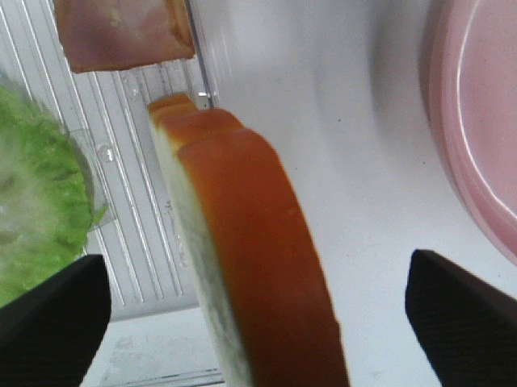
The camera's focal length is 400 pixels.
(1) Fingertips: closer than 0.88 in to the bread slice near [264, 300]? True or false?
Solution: False
